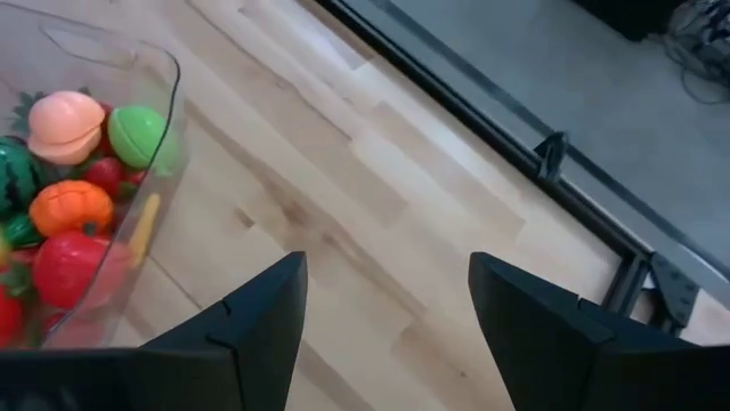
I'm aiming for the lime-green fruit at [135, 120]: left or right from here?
left

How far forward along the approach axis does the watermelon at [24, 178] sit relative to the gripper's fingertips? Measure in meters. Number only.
0.175

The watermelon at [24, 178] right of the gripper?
Nope

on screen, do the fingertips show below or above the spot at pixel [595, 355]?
Above

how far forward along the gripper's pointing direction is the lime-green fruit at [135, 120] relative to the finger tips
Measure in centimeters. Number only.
23.7

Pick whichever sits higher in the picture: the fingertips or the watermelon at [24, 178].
The watermelon at [24, 178]

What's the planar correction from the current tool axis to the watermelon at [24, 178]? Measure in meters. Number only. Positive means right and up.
[-0.272, -0.026]

